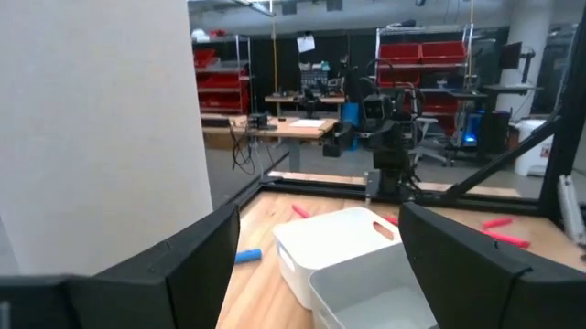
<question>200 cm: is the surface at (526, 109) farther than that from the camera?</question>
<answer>Yes.</answer>
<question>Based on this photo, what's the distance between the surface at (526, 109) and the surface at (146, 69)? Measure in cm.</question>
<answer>Around 449.4 cm, point to point.</answer>
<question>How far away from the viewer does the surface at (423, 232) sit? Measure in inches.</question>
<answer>The surface at (423, 232) sits about 3.6 in away.</answer>
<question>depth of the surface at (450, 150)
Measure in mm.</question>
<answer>Its depth is about 3701 mm.</answer>
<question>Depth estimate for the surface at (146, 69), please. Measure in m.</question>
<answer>Close to 0.202 m.</answer>
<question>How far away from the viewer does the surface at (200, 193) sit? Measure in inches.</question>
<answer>Around 10.1 in.</answer>
